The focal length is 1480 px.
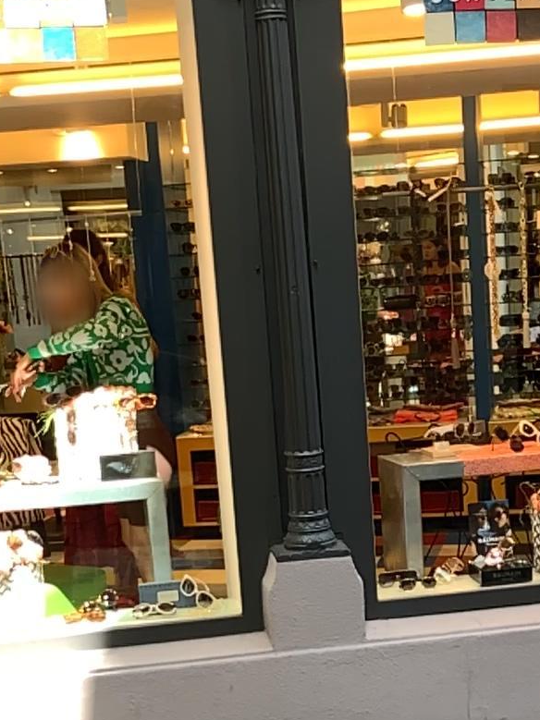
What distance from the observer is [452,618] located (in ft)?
15.7

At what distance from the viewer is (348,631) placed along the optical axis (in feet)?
15.4

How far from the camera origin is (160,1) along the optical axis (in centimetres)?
473

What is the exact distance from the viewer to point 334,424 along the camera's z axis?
465 cm

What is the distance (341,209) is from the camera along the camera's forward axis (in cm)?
476
